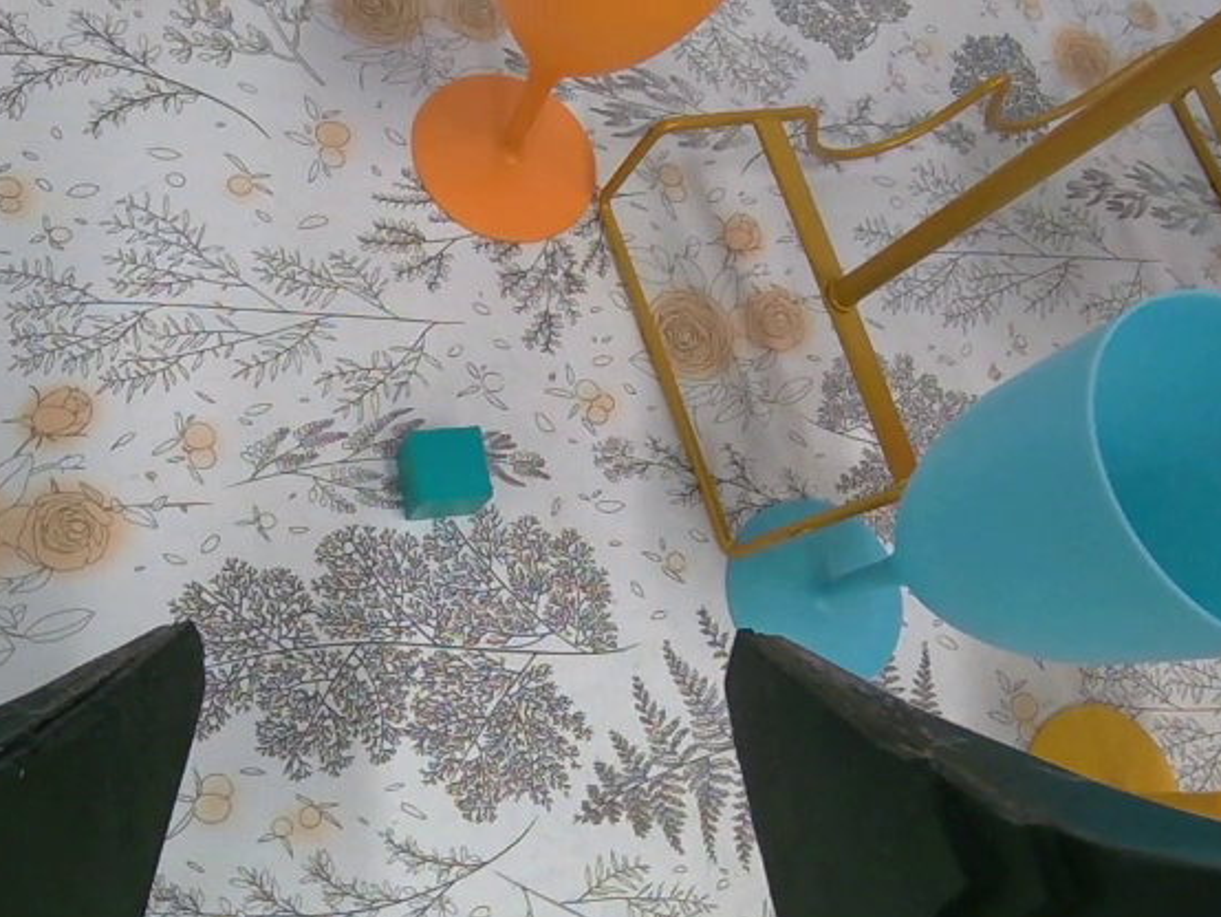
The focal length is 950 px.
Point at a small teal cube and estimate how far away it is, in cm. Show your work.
Location: (446, 483)
Endpoints: (398, 477), (488, 466)
Size in pixels = √((488 - 398)² + (477 - 466)²) = 91 px
Real size ≈ 3.0 cm
Distance from the camera = focal length × real size / size in pixels = 950 × 3.0 / 91 = 31.3 cm
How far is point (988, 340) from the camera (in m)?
0.413
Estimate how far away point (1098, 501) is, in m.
0.195
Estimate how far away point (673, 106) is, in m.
0.401
